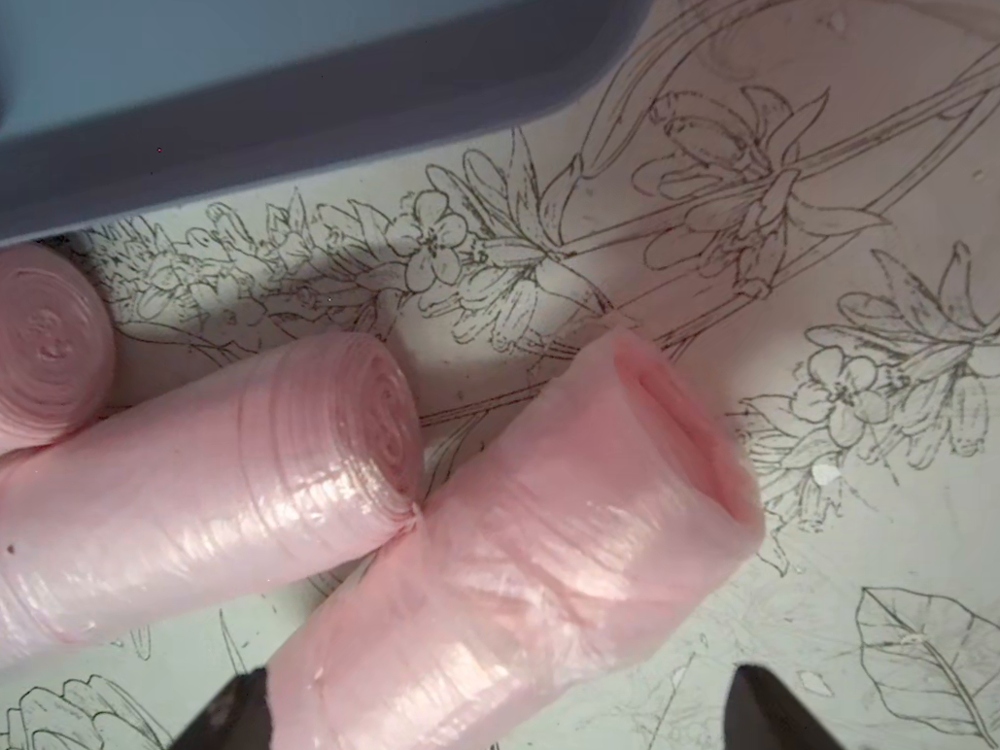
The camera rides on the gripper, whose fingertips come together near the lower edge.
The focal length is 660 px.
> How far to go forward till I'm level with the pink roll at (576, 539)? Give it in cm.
approx. 3.1 cm
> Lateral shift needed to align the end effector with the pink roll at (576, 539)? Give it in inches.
0.5 in to the right
